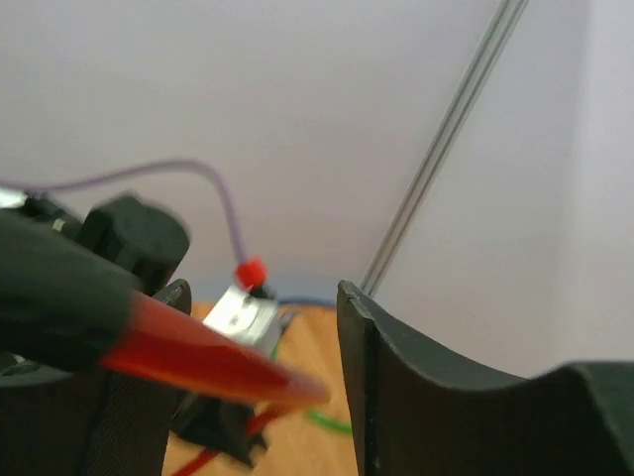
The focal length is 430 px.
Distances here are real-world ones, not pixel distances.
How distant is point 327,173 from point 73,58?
18.86 inches

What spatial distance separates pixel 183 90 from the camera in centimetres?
65.8

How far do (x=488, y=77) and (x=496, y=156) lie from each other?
158mm

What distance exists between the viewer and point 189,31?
61.5 cm

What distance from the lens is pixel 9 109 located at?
57.5 centimetres

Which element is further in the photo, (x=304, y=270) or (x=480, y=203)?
(x=304, y=270)

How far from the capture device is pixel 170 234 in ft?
0.979

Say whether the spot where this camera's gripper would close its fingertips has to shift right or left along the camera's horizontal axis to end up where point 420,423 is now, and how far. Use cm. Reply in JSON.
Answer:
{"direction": "right", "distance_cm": 3.5}

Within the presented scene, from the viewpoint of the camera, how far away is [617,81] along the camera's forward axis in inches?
25.41

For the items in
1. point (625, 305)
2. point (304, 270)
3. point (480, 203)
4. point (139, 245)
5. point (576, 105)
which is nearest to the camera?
point (139, 245)

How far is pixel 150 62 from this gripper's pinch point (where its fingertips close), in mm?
594

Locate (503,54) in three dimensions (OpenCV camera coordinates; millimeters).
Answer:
(345, -341, 815)

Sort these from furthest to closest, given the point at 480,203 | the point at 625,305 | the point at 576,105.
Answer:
the point at 480,203 > the point at 576,105 > the point at 625,305

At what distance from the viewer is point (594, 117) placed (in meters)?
0.669

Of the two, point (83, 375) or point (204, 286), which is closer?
point (83, 375)

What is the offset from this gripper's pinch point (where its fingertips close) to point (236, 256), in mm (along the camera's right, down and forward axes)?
(-151, 20, 729)

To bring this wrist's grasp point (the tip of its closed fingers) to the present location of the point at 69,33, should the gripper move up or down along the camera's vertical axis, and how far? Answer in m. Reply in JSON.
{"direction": "up", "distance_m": 0.301}

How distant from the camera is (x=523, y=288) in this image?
74.7cm

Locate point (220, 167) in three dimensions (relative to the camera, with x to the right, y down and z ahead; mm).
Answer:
(-175, -128, 757)

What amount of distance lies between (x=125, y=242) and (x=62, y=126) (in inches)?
18.56

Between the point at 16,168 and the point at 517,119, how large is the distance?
843 mm

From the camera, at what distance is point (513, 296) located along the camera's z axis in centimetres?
75.9

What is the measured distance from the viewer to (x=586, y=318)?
657 mm

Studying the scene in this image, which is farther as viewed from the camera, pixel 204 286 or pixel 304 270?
pixel 304 270

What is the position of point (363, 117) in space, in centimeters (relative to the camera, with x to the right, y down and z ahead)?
(8.6, -22.8, 81.7)

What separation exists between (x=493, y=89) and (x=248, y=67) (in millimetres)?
467

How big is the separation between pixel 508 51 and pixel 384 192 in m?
0.347
